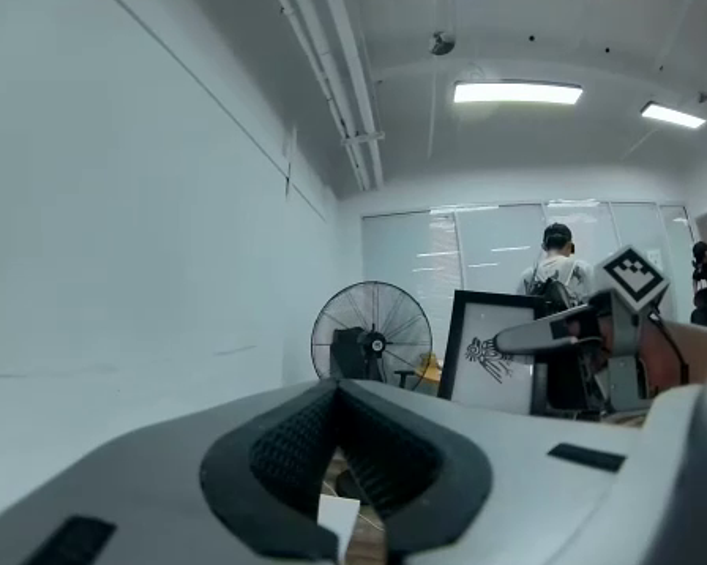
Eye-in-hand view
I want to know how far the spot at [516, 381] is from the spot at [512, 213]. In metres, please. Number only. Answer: 2.992
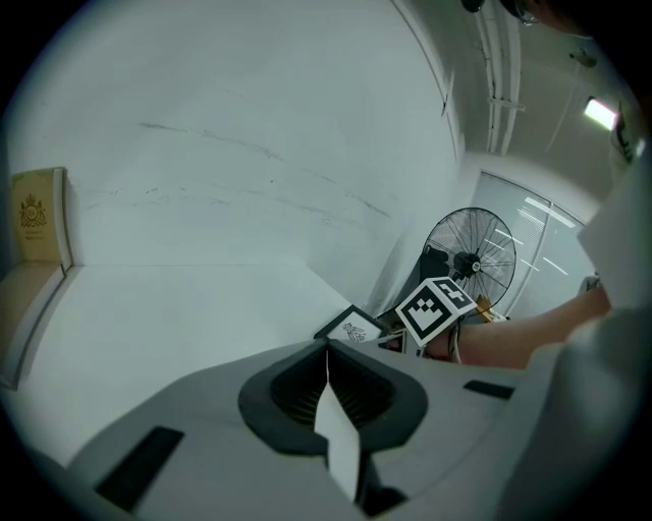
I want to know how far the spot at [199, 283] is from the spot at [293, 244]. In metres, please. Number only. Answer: 0.311
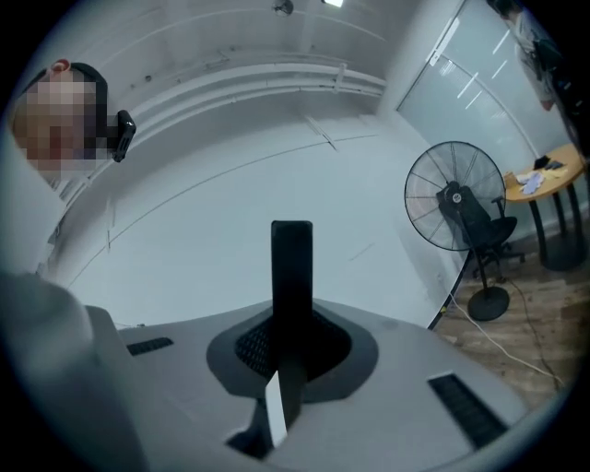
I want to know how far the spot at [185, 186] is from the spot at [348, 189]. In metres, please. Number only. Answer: 1.422
